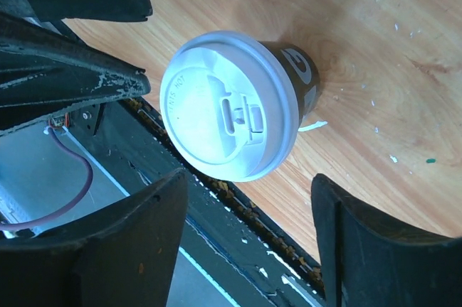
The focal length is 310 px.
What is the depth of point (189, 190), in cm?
36.7
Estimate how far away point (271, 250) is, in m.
0.336
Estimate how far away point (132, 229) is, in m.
0.087
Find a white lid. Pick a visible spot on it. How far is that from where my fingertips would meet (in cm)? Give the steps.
Where the fingertips would meet: at (248, 176), depth ≈ 14.9 cm
White lid: at (227, 94), depth ≈ 16.3 cm
Forward = object depth − fingertip depth = 16.3 − 14.9 = 1.4 cm
Right of the fingertips ≈ -1.2 cm
Down from the fingertips ≈ -4.2 cm
Straight-line distance = √(forward² + right² + down²) = √(1.4² + (-1.2)² + (-4.2)²) = 4.6 cm
